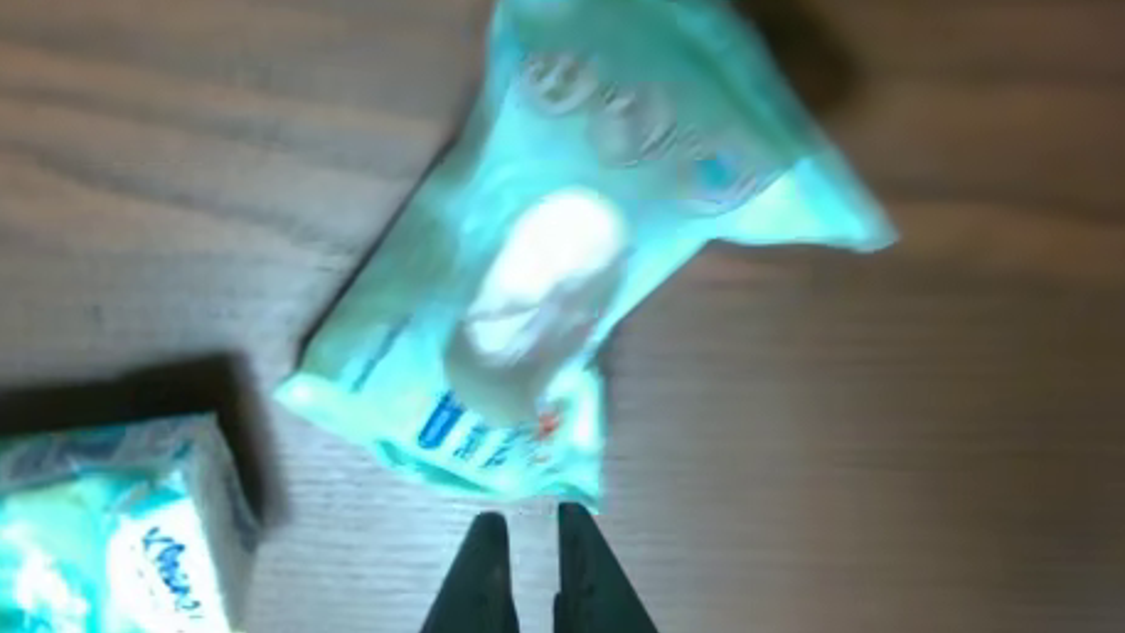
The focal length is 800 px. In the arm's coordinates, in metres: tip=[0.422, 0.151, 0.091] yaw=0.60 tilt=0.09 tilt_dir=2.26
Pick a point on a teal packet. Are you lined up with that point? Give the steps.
Teal packet: at (80, 533)
Going straight down, the gripper lands at: (516, 347)
Offset right in the image ≈ -0.094 m
Offset up in the image ≈ -0.044 m
Image right, in the arm's axes = (cos(yaw), sin(yaw)) = (cos(0.60), sin(0.60)) = (0.825, 0.565)
Image up, in the arm's axes = (-sin(yaw), cos(yaw)) = (-0.565, 0.825)
Move = offset right × image right + offset up × image up = -0.094 × (0.825, 0.565) + (-0.044) × (-0.565, 0.825) = (-0.053, -0.089) m
Target = tip + move = (0.422, 0.151) + (-0.053, -0.089) = (0.369, 0.062) m
Length of the move = √((-0.053)² + (-0.089)²) = 0.104 m
Lined up (within 0.02 m)? 0.104 ≥ 0.02, so no
